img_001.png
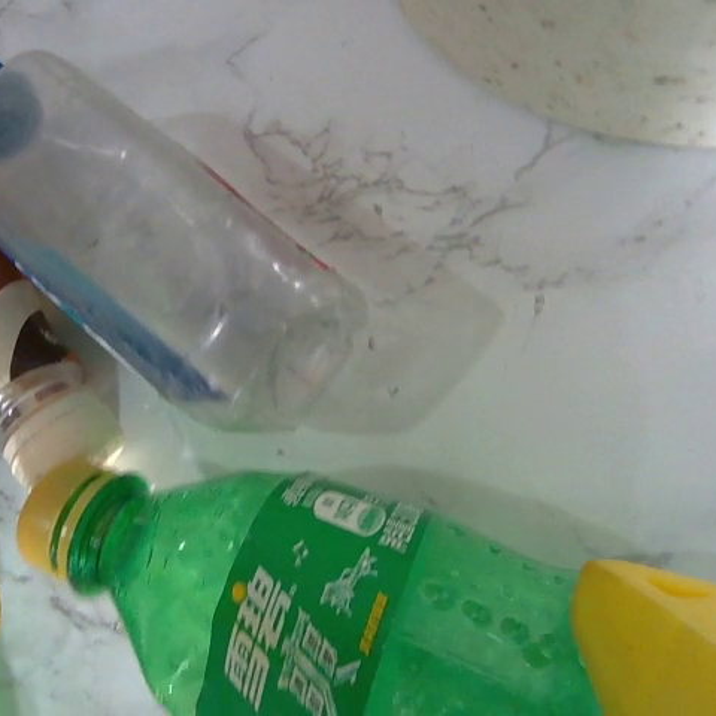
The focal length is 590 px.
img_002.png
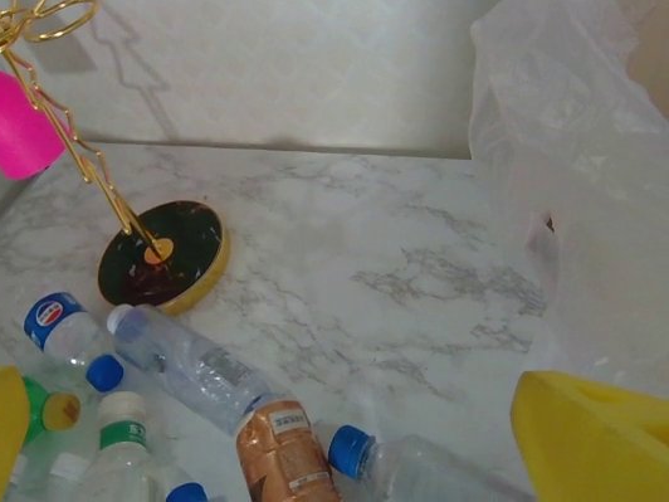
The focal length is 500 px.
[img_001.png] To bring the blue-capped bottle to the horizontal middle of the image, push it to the right.
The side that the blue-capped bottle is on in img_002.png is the left.
